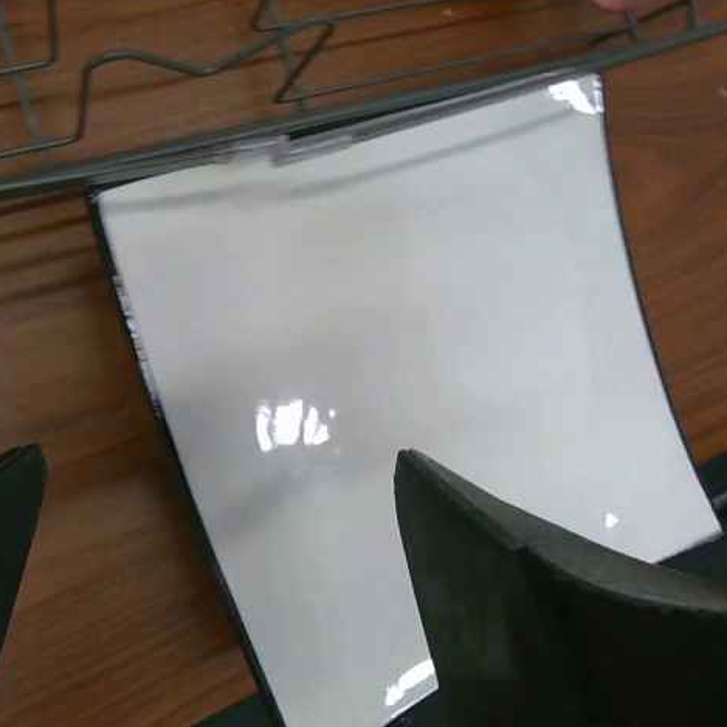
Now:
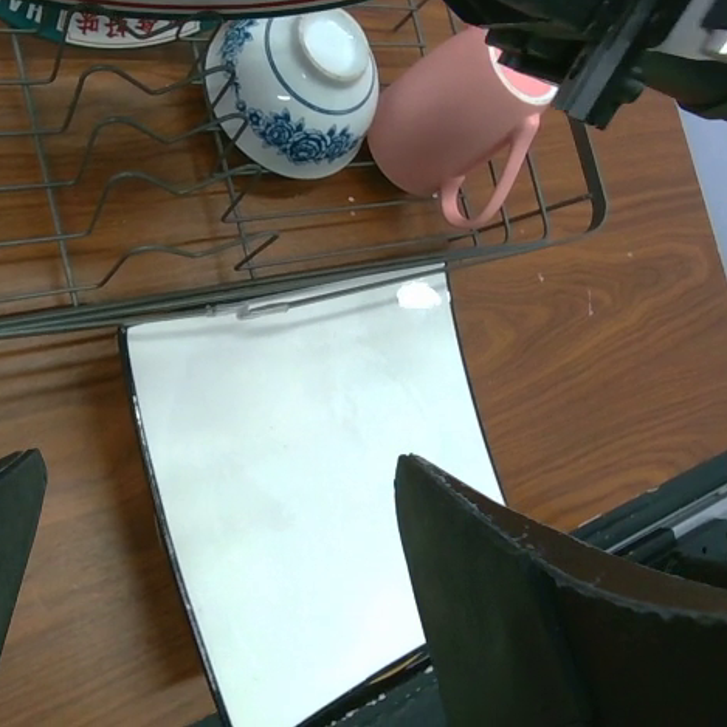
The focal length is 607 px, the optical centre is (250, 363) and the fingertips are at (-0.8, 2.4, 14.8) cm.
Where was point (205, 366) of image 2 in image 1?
[229, 245]
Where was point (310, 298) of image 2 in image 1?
[384, 126]
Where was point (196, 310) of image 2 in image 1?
[199, 154]
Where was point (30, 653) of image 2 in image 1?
[43, 624]
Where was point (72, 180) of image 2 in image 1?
out of view
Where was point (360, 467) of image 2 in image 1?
[452, 372]
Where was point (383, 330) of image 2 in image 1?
[497, 175]
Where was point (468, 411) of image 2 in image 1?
[622, 281]
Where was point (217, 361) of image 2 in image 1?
[248, 236]
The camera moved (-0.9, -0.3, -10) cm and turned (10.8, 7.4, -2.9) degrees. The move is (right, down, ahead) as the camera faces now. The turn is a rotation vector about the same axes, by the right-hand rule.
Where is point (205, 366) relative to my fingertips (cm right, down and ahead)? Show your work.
Match in image 1: (229, 245)
Lens distortion: small
With the camera's turn undone = (229, 245) rotated by (-10.8, -7.4, 2.9) degrees = (154, 357)
Parallax in x = 154 - 205 = -51 px
Pixels from centre = 154 - 250 = -96 px
Depth = (focal length * move right - pixels from centre * move ahead) / parallax = (607 * (-0.9) - (-96) * (-10)) / (-51) = (-546.3 - 960) / (-51) = -1506.3 / (-51) = 29.5 cm
Right of the camera = (x - centre x) * depth / focal length = (205 - 250) * 29.5 / 607 = -2.2 cm
Down from the camera = (y - centre y) * depth / focal length = (366 - 363) * 29.5 / 607 = 0.1 cm
From the fingertips = (right, down, depth) - fingertips = (-2.2, 0.1, 29.5) - (-0.8, 2.4, 14.8) = (-1.4, -2.3, 14.7) cm
Between the fingers? no
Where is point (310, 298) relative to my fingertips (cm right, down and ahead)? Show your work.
Match in image 1: (384, 126)
Lens distortion: small
With the camera's turn undone = (384, 126) rotated by (-10.8, -7.4, 2.9) degrees = (307, 258)
Parallax in y = 258 - 298 = -40 px
Pixels from centre = 258 - 363 = -105 px
Depth = (focal length * move down - pixels from centre * move ahead) / parallax = (607 * (-0.3) - (-105) * (-10)) / (-40) = (-182.1 - 1050) / (-40) = -1232.1 / (-40) = 30.8 cm
Right of the camera = (x - centre x) * depth / focal length = (310 - 250) * 30.8 / 607 = 3.0 cm
Down from the camera = (y - centre y) * depth / focal length = (298 - 363) * 30.8 / 607 = -3.3 cm
From the fingertips = (right, down, depth) - fingertips = (3.0, -3.3, 30.8) - (-0.8, 2.4, 14.8) = (3.8, -5.7, 16.0) cm
Between the fingers? no
